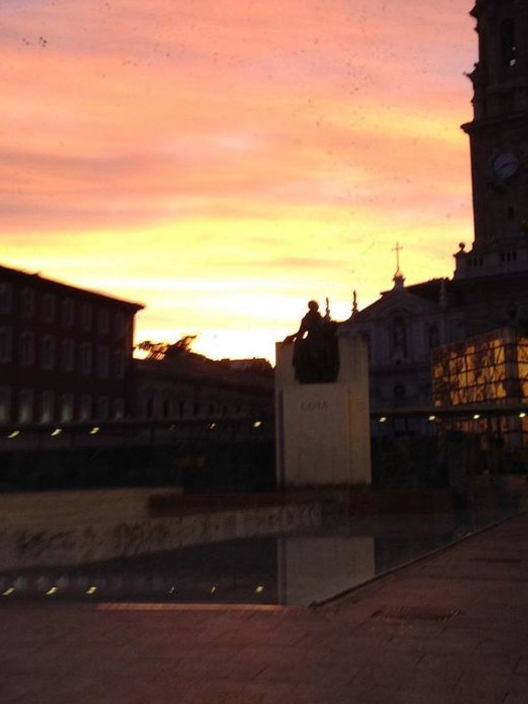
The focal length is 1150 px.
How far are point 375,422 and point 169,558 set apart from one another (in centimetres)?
3563

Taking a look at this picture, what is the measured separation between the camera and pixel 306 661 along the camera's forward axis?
8.85 meters

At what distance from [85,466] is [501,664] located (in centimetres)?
3269

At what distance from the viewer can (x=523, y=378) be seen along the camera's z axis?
5539cm

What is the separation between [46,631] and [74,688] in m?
2.20

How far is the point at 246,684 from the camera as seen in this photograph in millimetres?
8151

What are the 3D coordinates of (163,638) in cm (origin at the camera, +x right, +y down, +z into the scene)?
(-83, 235, 975)

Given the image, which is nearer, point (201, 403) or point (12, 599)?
point (12, 599)

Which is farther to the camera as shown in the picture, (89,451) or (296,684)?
(89,451)

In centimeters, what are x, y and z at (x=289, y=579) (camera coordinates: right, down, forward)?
(29, 264, 1365)

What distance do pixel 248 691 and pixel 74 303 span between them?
9553 millimetres

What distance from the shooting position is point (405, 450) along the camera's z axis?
34.1 meters

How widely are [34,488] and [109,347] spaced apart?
21.3m

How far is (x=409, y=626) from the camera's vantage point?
1030 centimetres

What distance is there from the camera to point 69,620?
10.8 meters

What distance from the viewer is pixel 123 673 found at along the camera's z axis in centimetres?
852

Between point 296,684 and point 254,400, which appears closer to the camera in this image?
point 296,684

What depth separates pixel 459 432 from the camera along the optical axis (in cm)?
4921

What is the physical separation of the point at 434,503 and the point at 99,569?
40.2ft

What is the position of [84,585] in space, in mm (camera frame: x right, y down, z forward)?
(-2079, 2699, 13628)

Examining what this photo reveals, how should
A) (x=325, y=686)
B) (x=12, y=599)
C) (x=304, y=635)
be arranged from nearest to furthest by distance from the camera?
(x=325, y=686)
(x=304, y=635)
(x=12, y=599)

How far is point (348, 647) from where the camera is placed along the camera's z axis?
30.7ft

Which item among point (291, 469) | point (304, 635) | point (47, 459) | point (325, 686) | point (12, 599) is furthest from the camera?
point (47, 459)
